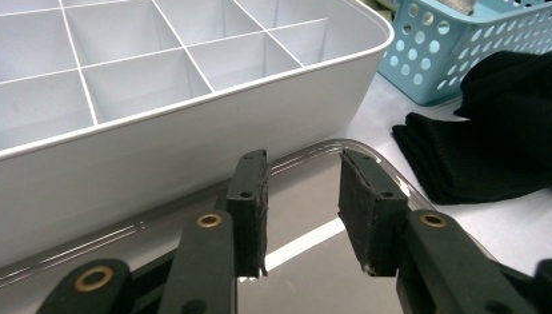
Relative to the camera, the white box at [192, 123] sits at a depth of 13.4cm.
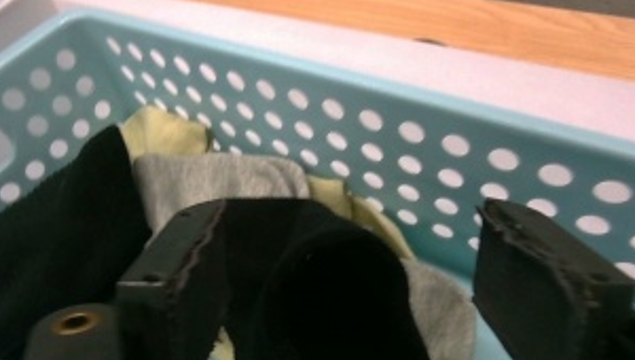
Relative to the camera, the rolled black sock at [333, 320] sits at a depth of 9.5cm.
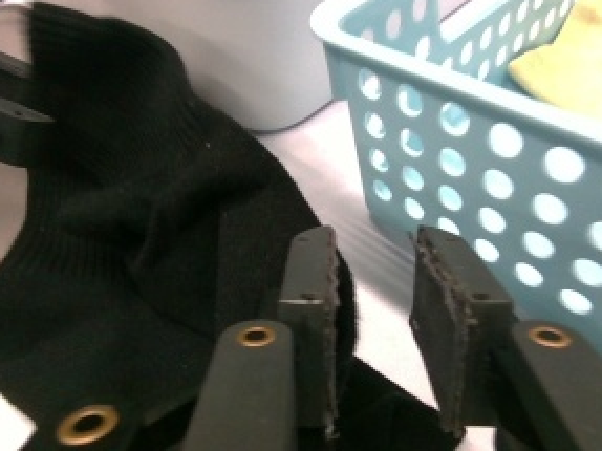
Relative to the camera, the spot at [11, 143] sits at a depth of 18.2cm.
